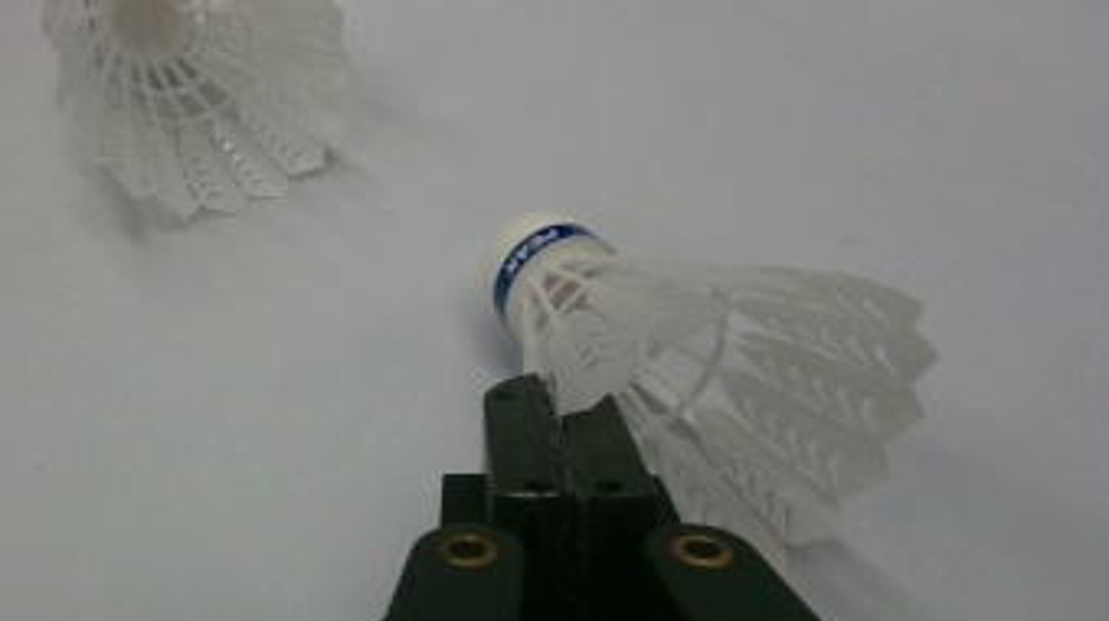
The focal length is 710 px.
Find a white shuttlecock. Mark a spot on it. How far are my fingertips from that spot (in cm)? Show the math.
Where the fingertips would meet: at (539, 433), depth ≈ 11.2 cm
White shuttlecock: at (201, 83), depth ≈ 19.6 cm
Forward = object depth - fingertip depth = 19.6 - 11.2 = 8.4 cm
Right of the fingertips ≈ -8.7 cm
Down from the fingertips ≈ -9.2 cm
Distance = √(forward² + right² + down²) = √(8.4² + (-8.7)² + (-9.2)²) = 15.2 cm
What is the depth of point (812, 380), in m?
0.097
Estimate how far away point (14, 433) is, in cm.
13.7
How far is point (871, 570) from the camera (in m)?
0.123
